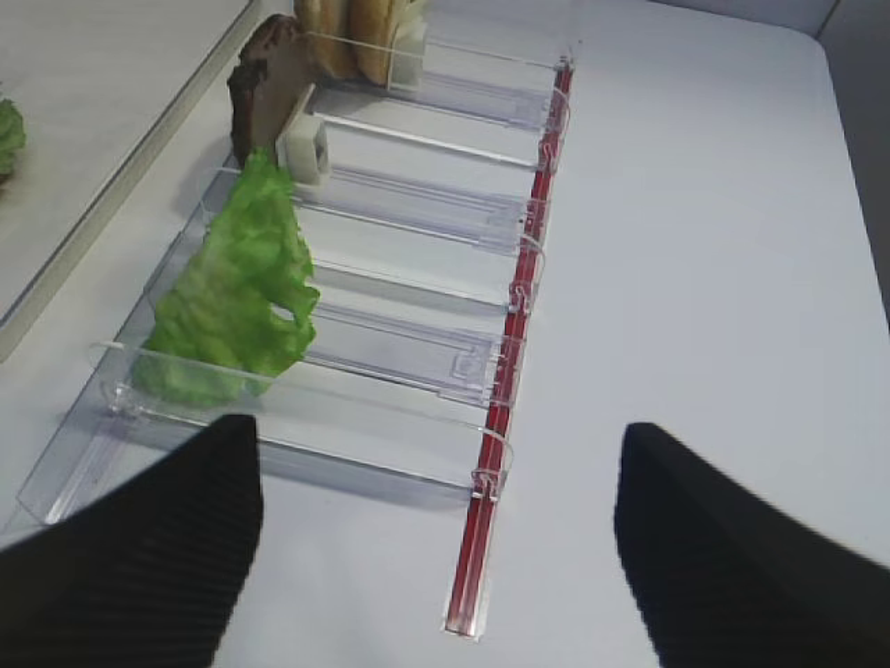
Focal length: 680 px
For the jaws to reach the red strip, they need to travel 1.5 cm right, 12.0 cm down and 13.6 cm forward.
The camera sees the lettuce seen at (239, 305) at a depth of 28.1 cm.
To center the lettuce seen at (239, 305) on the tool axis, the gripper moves 8.5 cm left and 3.2 cm down.
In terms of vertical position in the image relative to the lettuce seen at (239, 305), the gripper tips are further down.
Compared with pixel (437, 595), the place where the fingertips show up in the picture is higher.
